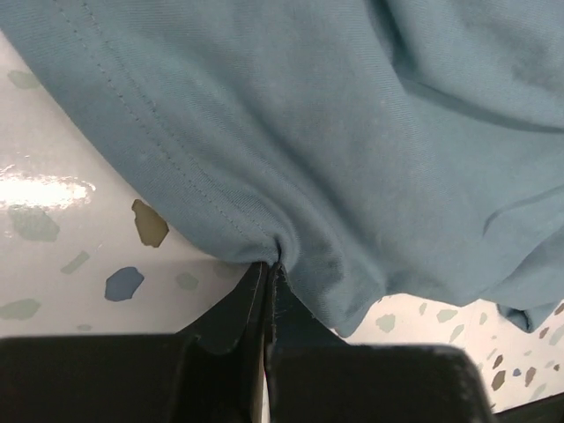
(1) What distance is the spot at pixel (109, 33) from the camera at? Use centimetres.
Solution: The camera is 10.3 cm from the spot at pixel (109, 33).
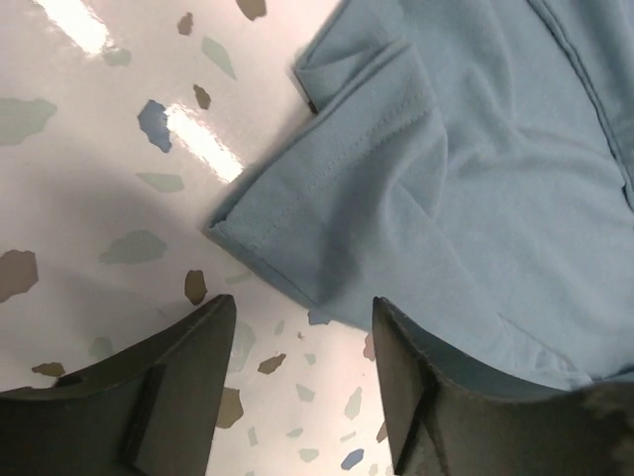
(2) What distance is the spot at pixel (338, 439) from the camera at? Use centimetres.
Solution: The camera is 20.5 cm from the spot at pixel (338, 439).
